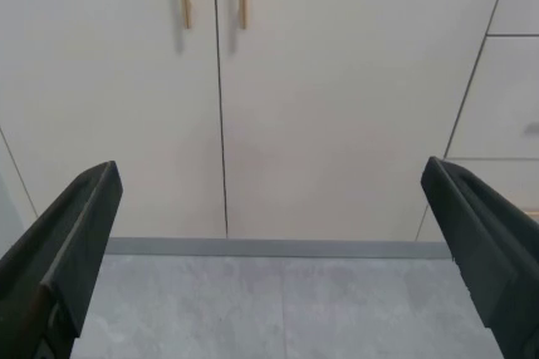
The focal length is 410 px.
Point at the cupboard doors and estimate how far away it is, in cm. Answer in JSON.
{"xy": [347, 85], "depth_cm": 68.9}
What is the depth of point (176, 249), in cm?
100.4
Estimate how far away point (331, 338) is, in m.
0.883
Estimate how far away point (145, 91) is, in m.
0.692
